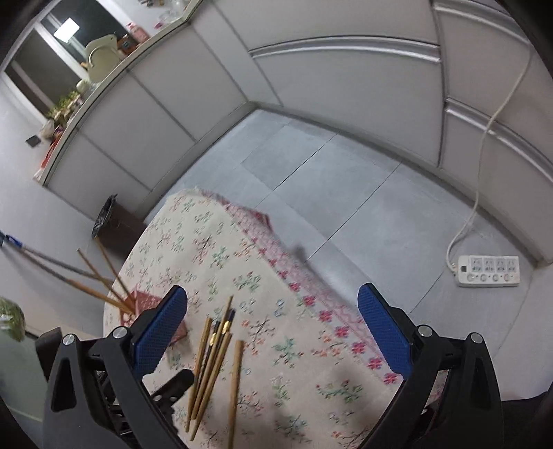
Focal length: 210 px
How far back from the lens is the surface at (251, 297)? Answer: It's 294 mm away.
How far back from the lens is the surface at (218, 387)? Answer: It's 246 mm away.
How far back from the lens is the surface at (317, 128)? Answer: It's 829 mm away.
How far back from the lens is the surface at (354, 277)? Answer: It's 498 mm away.
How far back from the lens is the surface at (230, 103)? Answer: It's 1086 mm away.
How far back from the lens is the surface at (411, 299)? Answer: It's 400 mm away.
